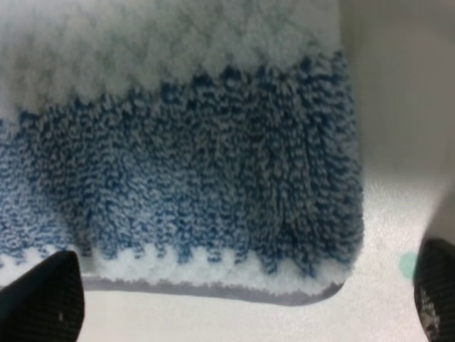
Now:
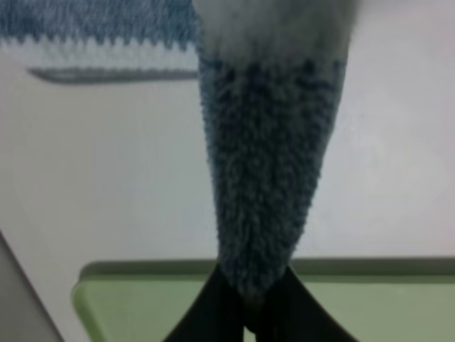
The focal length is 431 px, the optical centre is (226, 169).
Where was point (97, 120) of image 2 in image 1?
out of view
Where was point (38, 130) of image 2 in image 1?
out of view
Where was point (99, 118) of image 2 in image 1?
out of view
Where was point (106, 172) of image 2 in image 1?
out of view
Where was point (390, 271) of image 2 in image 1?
out of view
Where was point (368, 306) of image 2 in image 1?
out of view
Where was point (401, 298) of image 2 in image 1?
out of view
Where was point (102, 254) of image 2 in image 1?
out of view
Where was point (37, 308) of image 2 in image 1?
out of view
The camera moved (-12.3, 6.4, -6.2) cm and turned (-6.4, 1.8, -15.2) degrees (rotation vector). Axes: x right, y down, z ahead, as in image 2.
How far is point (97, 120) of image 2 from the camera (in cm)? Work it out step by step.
In image 1: out of view, so can't triangulate
Estimated depth ≈ 28.7 cm
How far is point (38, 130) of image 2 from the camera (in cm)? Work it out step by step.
In image 1: out of view, so can't triangulate
Estimated depth ≈ 30.9 cm
